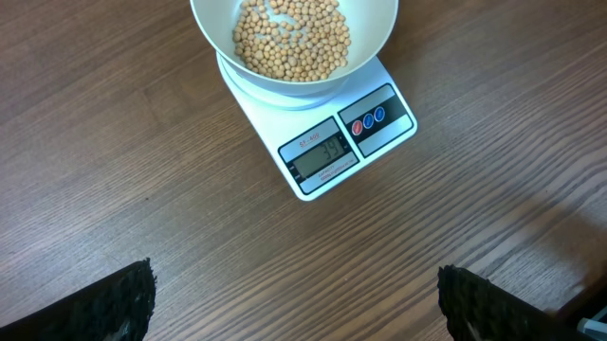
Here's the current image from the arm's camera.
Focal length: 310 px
What about the scale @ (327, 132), within 17 inches of the jaw tips? Answer yes or no.
yes
